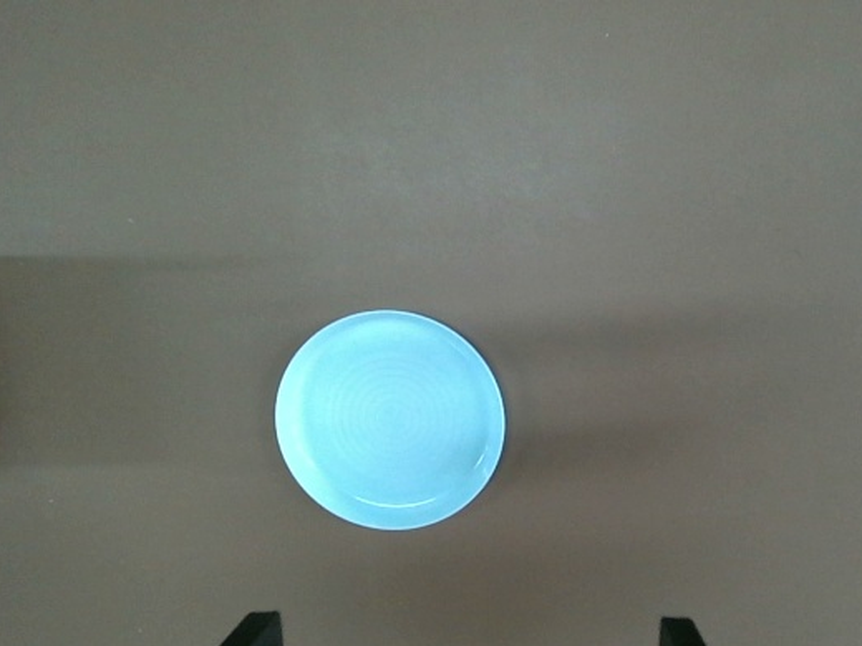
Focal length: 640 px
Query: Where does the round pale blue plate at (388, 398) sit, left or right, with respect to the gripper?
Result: left
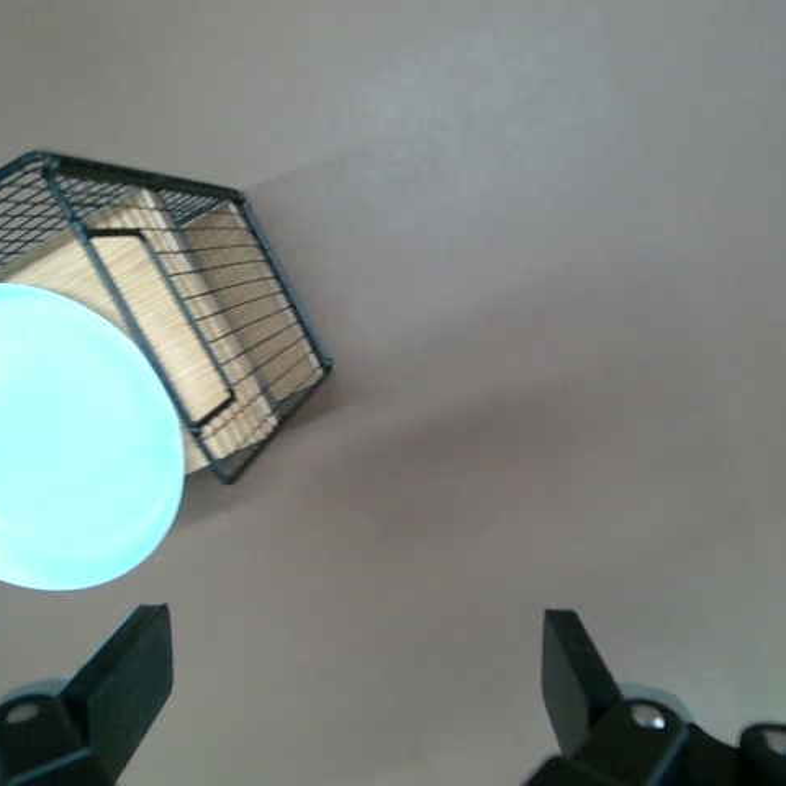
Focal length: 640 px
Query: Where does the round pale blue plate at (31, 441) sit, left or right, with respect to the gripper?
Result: left
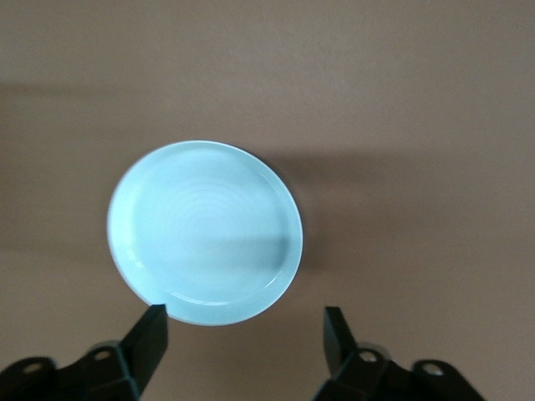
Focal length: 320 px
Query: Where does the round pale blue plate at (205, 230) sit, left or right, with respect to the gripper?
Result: left
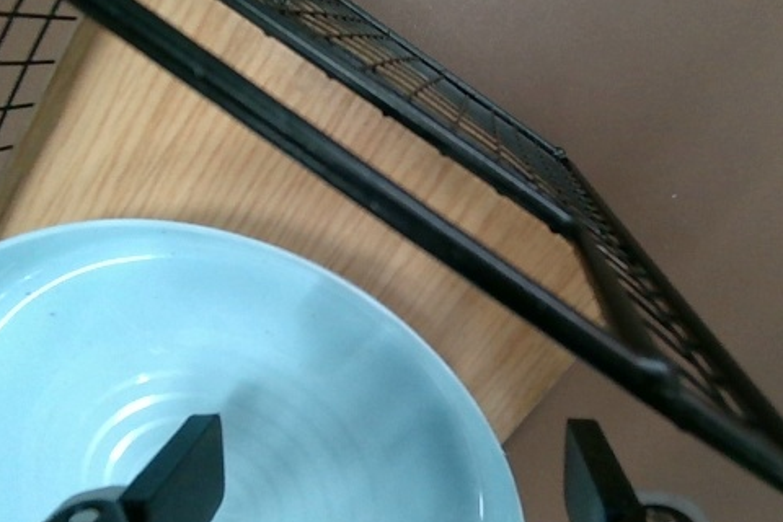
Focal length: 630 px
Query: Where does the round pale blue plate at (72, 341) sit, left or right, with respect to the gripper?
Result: left
